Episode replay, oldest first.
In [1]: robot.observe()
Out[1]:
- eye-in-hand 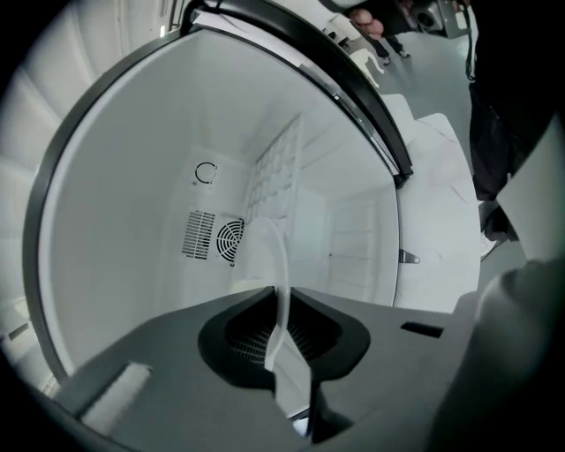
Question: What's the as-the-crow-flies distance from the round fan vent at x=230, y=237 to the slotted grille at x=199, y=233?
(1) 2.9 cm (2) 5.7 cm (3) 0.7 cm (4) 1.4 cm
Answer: 2

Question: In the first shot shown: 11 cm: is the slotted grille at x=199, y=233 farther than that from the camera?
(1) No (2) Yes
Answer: 2

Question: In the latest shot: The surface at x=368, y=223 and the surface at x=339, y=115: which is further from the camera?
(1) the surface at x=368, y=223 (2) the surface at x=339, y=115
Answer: 1

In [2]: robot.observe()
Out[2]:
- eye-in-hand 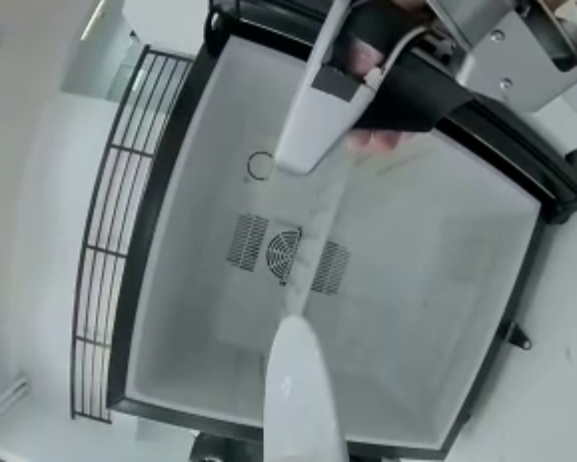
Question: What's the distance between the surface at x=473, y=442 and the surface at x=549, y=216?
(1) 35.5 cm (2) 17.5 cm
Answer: 1

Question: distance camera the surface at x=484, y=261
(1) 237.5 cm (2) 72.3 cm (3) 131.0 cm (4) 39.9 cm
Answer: 4

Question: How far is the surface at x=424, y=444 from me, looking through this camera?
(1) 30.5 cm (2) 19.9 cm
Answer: 1

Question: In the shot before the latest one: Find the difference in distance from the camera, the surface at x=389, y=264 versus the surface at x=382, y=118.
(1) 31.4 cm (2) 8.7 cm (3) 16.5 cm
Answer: 2

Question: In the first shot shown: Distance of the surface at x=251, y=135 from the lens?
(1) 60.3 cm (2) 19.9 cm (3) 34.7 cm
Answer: 2

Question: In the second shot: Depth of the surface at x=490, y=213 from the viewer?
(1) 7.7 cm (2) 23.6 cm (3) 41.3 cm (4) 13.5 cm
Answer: 3

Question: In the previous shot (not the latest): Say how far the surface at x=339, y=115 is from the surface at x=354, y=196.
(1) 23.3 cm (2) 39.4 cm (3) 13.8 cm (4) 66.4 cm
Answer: 1

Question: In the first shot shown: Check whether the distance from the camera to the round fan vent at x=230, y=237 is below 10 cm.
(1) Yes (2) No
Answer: 2

